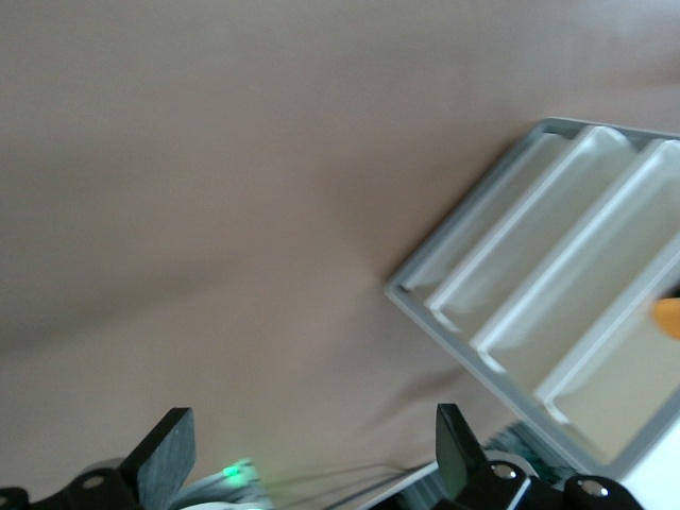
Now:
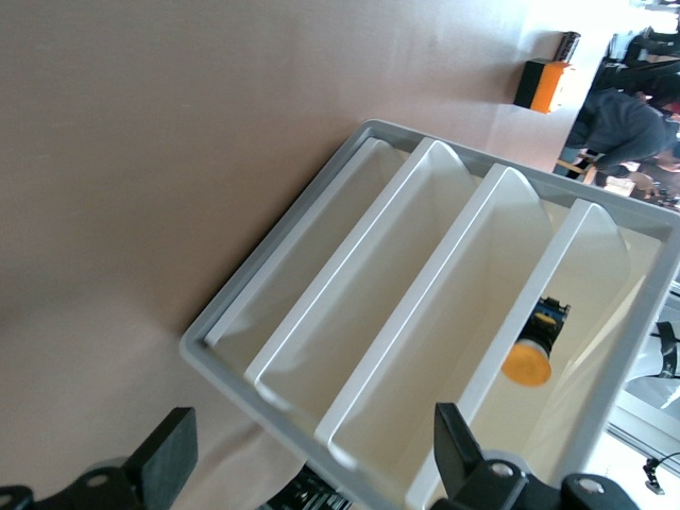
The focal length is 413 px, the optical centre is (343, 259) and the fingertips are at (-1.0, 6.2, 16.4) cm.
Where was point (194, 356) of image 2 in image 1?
[395, 296]
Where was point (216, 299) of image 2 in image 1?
[412, 256]
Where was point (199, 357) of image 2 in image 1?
[398, 296]
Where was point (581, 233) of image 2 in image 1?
out of view
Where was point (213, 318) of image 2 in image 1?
[408, 269]
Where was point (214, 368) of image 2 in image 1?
[408, 303]
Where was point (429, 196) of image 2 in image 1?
[597, 174]
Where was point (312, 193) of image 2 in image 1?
[488, 181]
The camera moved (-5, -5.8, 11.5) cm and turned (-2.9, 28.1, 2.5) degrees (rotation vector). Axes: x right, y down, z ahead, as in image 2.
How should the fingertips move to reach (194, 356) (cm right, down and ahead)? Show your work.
In image 1: (395, 296)
Lens distortion: small
Without the rotation = (395, 296) rotated by (2.9, -28.1, -2.5) degrees = (187, 278)
Shift in y = 278 - 356 = -78 px
Pixels from centre = 278 - 259 = 19 px
Depth = (focal length * move down - pixels from centre * move ahead) / shift = (413 * (-5.8) - 19 * 11.5) / (-78) = (-2395.4 - 218.5) / (-78) = -2613.9 / (-78) = 33.5 cm
Right of the camera = (x - centre x) * depth / focal length = (194 - 343) * 33.5 / 413 = -12.1 cm
Down from the camera = (y - centre y) * depth / focal length = (356 - 259) * 33.5 / 413 = 7.9 cm
From the fingertips = (right, down, depth) - fingertips = (-12.1, 7.9, 33.5) - (-1.0, 6.2, 16.4) = (-11.1, 1.7, 17.1) cm
Between the fingers? no
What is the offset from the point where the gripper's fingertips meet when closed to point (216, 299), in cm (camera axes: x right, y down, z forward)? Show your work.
In image 1: (412, 256)
Lens distortion: small
Without the rotation = (412, 256) rotated by (2.9, -28.1, -2.5) degrees = (203, 236)
Shift in y = 236 - 299 = -63 px
Pixels from centre = 236 - 259 = -23 px
Depth = (focal length * move down - pixels from centre * move ahead) / shift = (413 * (-5.8) - (-23) * 11.5) / (-63) = (-2395.4 - (-264.5)) / (-63) = -2130.9 / (-63) = 33.8 cm
Right of the camera = (x - centre x) * depth / focal length = (216 - 343) * 33.8 / 413 = -10.4 cm
Down from the camera = (y - centre y) * depth / focal length = (299 - 259) * 33.8 / 413 = 3.3 cm
From the fingertips = (right, down, depth) - fingertips = (-10.4, 3.3, 33.8) - (-1.0, 6.2, 16.4) = (-9.4, -2.9, 17.4) cm
Between the fingers? no
